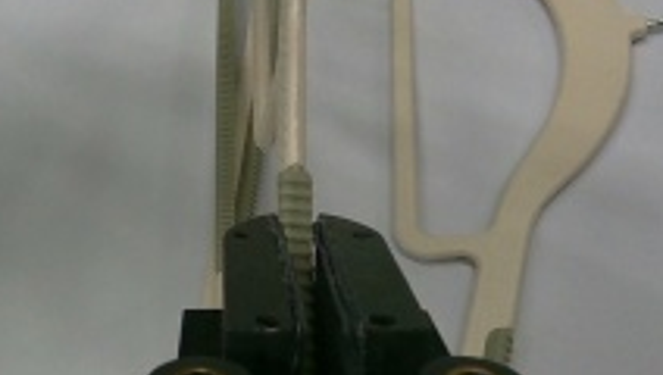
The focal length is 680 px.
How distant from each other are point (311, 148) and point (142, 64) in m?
0.09

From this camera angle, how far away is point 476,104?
0.22 m

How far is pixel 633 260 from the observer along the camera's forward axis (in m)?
0.18

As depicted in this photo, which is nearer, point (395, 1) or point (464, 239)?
point (464, 239)

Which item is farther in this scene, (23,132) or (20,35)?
(20,35)

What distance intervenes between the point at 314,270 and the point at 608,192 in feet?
0.38

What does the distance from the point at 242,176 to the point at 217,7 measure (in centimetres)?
9.6

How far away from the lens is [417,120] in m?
0.22

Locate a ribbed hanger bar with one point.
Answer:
(295, 192)

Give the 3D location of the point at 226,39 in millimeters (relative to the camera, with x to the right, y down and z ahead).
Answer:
(-42, -58, 268)

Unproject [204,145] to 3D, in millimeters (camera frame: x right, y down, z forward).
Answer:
(-45, -15, 237)

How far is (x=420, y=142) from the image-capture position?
217 millimetres

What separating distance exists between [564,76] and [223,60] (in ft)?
0.39

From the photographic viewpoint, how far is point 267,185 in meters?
0.22

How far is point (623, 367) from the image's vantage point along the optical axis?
164mm

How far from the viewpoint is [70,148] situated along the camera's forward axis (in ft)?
0.83

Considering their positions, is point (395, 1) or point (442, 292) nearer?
point (442, 292)

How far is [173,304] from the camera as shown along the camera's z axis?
0.654 feet
